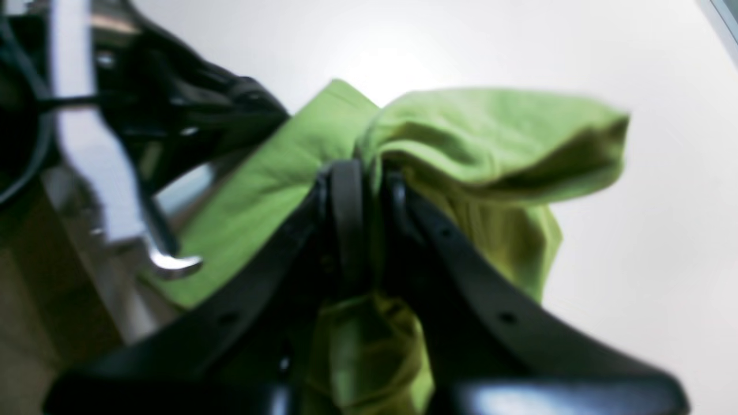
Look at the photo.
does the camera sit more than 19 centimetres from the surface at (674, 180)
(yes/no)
Yes.

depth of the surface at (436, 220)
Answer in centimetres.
~8.8 centimetres.

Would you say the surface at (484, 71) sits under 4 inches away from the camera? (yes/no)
No.

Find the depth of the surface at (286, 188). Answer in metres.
~0.188 metres.

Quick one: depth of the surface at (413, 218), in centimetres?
~9.2 centimetres.

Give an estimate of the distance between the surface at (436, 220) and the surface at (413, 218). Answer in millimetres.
~7 millimetres.

